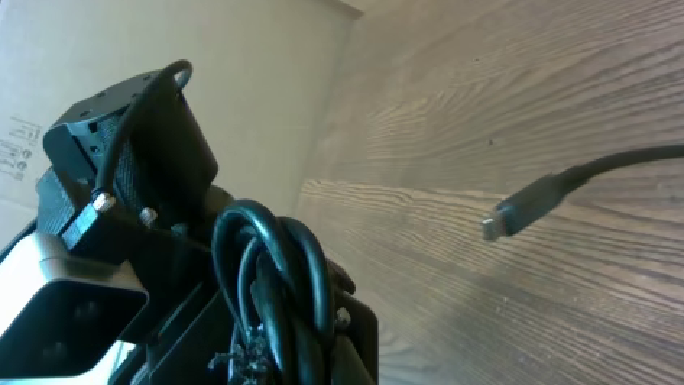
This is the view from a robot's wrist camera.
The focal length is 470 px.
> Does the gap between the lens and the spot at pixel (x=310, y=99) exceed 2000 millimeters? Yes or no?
No.
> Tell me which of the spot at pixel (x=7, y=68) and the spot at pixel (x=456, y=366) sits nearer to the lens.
spot at pixel (x=456, y=366)
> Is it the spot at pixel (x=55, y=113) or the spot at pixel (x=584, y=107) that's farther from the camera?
spot at pixel (x=55, y=113)
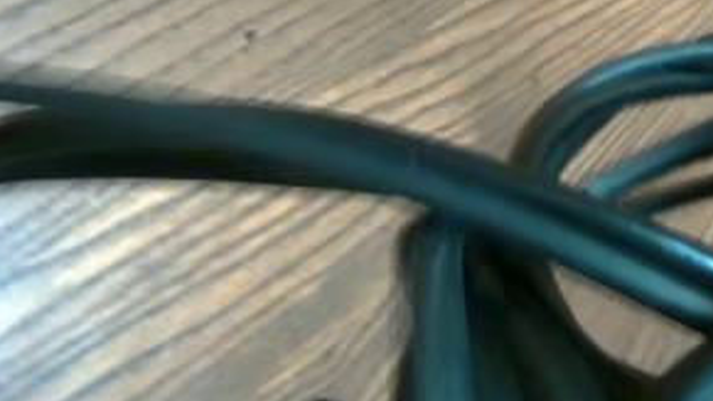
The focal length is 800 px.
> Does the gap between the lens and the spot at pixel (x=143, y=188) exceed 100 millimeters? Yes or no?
Yes.
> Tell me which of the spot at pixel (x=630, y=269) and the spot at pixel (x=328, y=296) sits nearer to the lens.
spot at pixel (x=630, y=269)
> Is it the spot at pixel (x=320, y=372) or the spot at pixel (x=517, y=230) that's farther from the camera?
spot at pixel (x=320, y=372)
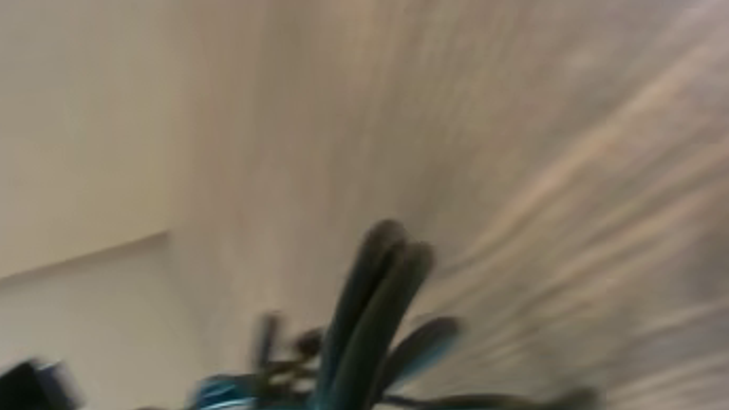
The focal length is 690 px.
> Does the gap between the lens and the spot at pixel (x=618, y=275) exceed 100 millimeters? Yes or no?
Yes.
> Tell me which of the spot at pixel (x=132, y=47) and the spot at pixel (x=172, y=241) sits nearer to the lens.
spot at pixel (x=132, y=47)
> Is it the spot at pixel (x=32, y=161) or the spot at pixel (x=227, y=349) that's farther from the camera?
spot at pixel (x=227, y=349)
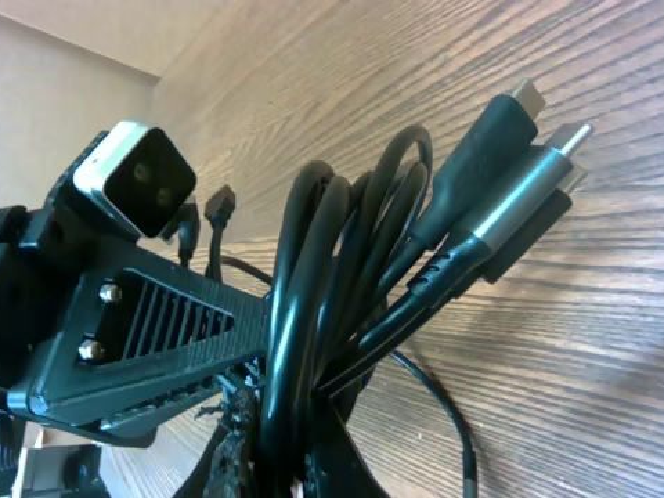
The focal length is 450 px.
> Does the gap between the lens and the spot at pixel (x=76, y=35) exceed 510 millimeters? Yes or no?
Yes.
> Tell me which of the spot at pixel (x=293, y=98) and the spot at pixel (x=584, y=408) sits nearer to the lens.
spot at pixel (x=584, y=408)
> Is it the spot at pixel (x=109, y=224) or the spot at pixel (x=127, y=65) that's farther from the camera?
spot at pixel (x=127, y=65)
